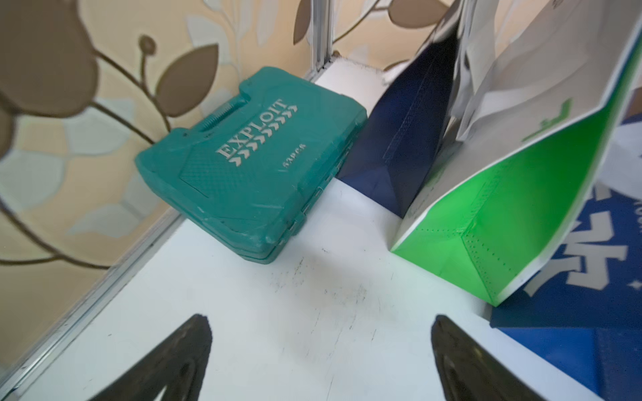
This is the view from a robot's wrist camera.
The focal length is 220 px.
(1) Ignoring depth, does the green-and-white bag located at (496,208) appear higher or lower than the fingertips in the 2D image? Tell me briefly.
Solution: The green-and-white bag located at (496,208) is higher in the 2D image.
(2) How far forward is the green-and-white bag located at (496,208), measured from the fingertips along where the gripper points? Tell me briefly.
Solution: Roughly 103 millimetres.
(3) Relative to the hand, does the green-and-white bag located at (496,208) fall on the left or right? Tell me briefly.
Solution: I'd say right.
